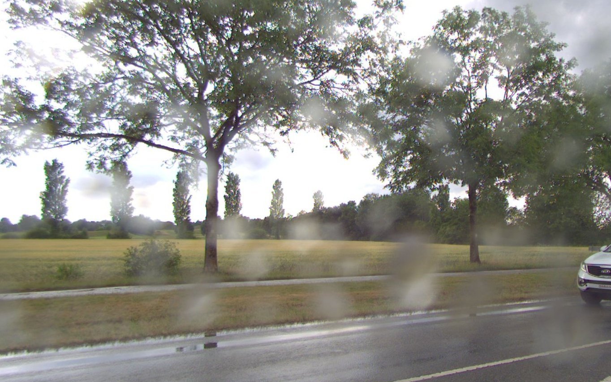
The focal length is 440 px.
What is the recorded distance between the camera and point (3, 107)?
1218 centimetres

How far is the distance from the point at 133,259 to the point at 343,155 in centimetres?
828

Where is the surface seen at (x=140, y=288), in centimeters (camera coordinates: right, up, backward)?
(-420, -240, -1161)

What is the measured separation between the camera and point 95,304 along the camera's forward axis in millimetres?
9619

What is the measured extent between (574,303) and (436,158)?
394 inches

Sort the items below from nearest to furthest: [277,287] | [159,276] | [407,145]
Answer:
[277,287] → [159,276] → [407,145]

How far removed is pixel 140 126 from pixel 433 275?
476 inches

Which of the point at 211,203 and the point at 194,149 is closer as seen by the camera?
the point at 211,203

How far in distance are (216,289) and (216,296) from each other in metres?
0.83

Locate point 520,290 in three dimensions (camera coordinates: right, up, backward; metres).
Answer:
(5.43, -2.41, -10.54)

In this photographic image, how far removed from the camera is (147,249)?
53.4 ft

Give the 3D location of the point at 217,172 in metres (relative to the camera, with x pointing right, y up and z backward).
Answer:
(-3.92, 0.78, -20.56)

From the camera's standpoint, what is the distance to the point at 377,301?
968 cm

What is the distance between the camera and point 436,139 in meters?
19.1

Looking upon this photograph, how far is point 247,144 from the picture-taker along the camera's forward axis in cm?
2336

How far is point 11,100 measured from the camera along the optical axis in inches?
485

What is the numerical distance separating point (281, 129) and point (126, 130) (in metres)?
6.31

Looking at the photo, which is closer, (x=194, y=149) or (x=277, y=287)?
(x=277, y=287)

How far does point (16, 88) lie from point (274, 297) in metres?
9.47

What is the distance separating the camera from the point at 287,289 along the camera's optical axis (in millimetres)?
11410

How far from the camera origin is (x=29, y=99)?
503 inches

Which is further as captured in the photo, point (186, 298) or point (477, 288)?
point (477, 288)

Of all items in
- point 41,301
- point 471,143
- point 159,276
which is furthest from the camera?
point 471,143
